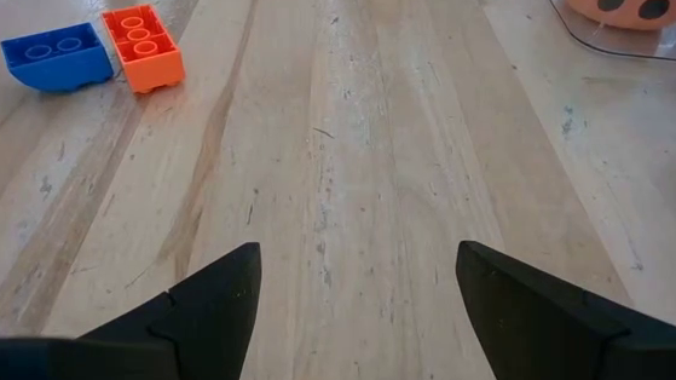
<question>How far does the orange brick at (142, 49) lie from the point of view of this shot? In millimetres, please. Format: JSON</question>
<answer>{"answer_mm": 224}</answer>
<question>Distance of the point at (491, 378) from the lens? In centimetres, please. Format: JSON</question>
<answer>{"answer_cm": 14.4}</answer>
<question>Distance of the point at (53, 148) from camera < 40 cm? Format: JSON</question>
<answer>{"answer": true}</answer>
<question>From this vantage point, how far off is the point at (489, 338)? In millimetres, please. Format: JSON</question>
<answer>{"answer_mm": 91}</answer>
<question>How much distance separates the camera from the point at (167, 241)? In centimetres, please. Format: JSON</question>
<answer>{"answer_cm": 16.7}</answer>
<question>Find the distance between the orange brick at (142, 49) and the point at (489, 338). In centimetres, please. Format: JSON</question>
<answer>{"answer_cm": 23.1}</answer>
